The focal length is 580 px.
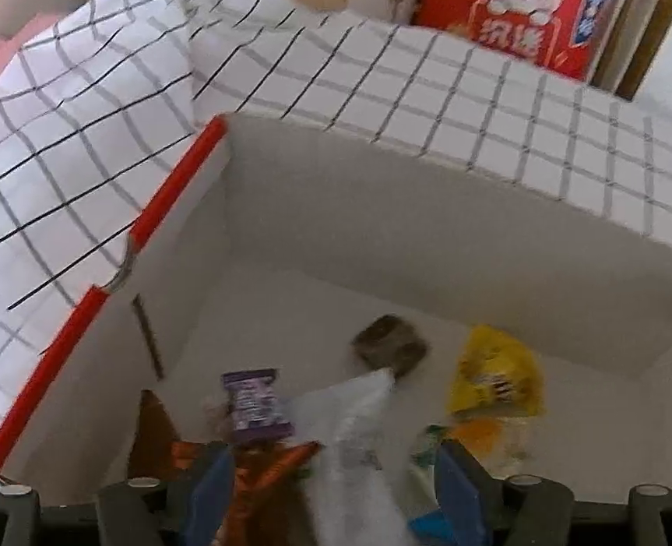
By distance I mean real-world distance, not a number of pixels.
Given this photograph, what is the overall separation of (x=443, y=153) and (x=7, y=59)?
42.5 cm

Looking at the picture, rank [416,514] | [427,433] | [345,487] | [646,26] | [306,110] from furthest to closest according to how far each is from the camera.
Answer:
1. [646,26]
2. [306,110]
3. [427,433]
4. [416,514]
5. [345,487]

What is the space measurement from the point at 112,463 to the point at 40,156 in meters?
0.232

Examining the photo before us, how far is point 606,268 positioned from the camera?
27.5cm

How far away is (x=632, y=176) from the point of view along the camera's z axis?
0.448 m

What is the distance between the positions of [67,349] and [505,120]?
399 millimetres

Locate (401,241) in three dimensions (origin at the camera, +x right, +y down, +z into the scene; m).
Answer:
(0.035, -0.017, 0.312)

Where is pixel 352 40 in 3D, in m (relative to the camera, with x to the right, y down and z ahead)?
(0.015, -0.220, 0.519)

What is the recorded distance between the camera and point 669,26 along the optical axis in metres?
0.855

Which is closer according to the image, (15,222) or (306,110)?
(15,222)

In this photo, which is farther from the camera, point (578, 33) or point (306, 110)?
point (578, 33)

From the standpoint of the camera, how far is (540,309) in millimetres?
311

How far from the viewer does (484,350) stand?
0.305 meters

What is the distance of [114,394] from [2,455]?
0.081 m

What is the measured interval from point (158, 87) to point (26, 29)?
0.810ft

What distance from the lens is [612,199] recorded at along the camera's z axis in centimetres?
42.7

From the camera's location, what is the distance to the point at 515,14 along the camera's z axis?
2.915ft

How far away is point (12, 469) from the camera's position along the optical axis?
0.175 meters

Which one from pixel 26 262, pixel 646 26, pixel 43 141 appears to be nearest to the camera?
pixel 26 262

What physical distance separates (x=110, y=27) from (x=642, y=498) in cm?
51.7

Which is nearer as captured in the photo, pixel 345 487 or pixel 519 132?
pixel 345 487

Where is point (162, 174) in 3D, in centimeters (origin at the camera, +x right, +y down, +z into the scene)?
(-12.4, -7.2, 40.3)

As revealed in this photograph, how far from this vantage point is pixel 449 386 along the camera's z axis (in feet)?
1.035
